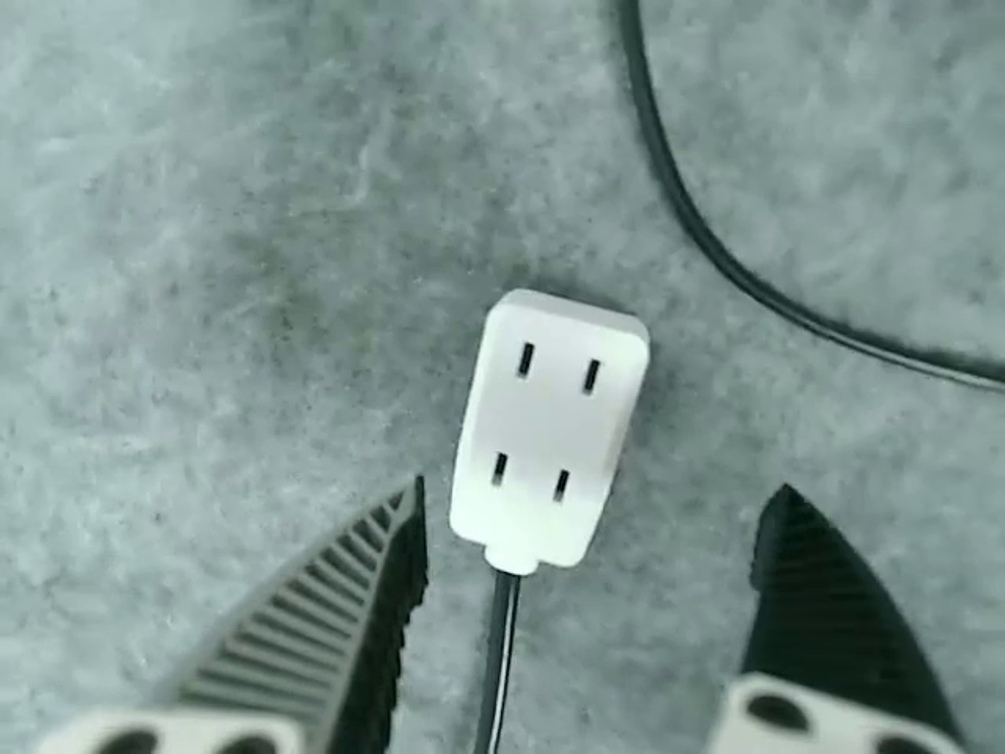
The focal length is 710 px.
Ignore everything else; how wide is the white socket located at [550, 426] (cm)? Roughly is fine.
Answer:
3 centimetres
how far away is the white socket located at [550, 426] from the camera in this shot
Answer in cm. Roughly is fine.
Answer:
14 centimetres
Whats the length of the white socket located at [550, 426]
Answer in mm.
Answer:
56 millimetres
